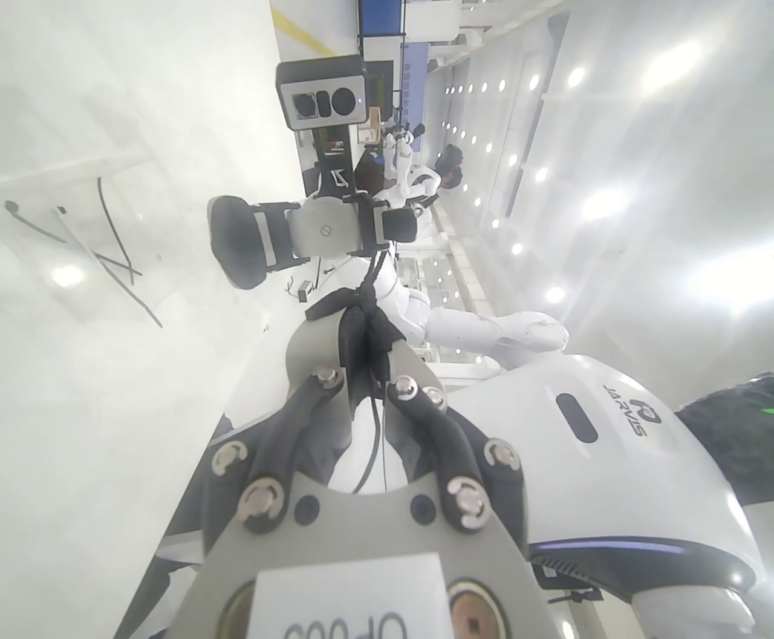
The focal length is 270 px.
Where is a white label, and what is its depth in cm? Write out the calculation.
Pixel: (396, 598)
Edges: (254, 596), (446, 596)
Span in pixels = 446 - 254 = 192 px
Physical span ≈ 3.2 cm
Depth = focal length × physical span / span in pixels = 270 × 3.2 / 192 = 4.5 cm
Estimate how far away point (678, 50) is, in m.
2.905
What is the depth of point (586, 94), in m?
3.833
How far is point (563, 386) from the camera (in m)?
0.394
